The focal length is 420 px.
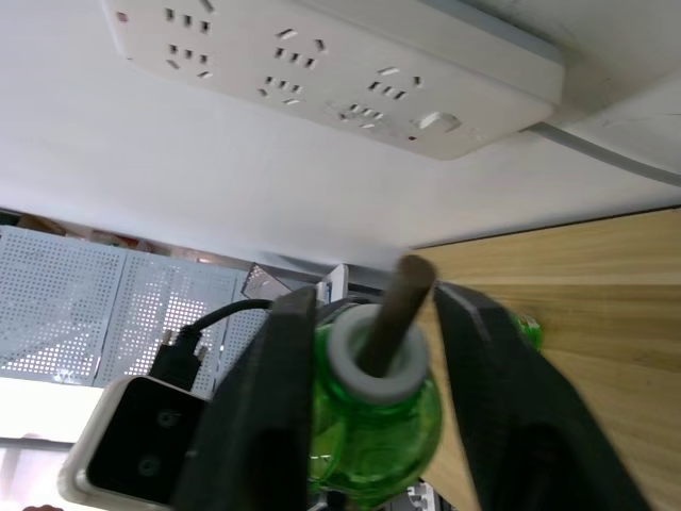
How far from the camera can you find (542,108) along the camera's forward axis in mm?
173

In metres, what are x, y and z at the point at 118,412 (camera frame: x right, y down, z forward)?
(-0.084, 0.059, 0.156)

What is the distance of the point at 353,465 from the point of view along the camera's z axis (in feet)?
0.290

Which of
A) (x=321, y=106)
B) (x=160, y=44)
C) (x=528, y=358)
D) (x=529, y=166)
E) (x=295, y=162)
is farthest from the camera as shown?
(x=295, y=162)

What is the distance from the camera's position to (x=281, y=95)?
7.45 inches

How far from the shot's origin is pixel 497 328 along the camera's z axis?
0.252 ft

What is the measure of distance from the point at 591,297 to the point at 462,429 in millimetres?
317

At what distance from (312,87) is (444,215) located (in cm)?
31.1

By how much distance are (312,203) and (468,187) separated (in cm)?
20.9

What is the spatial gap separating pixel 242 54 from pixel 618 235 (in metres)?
0.314

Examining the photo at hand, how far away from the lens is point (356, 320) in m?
0.087

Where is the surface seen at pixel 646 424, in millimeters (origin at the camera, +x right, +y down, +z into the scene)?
(207, 112, 277)

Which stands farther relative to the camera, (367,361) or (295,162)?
(295,162)

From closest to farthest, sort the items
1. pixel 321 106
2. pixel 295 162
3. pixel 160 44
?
1. pixel 160 44
2. pixel 321 106
3. pixel 295 162

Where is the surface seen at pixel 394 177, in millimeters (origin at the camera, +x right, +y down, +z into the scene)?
(47, -70, 362)

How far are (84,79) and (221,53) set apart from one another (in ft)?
0.541

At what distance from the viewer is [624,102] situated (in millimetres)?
202

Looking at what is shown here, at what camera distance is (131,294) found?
1335mm

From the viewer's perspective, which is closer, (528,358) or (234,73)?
(528,358)

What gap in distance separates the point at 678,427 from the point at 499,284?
20.6cm

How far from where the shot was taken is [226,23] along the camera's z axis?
0.144 m

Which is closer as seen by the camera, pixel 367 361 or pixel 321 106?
pixel 367 361

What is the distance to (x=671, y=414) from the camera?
0.867 feet
